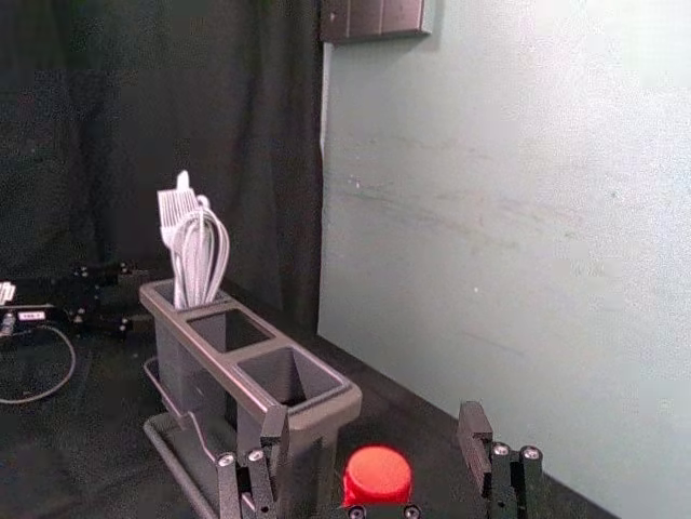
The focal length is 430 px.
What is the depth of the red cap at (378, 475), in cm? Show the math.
Physical size ≈ 3.1 cm
Endpoints: (343, 475), (412, 475)
Size in the image = 412 − 343 = 69 px
Distance from the camera = focal length × physical size / size in the image = 430 × 3.1 / 69 = 19.3 cm
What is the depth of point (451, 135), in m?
0.76
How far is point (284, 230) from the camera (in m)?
1.04
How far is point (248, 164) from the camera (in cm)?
97.0
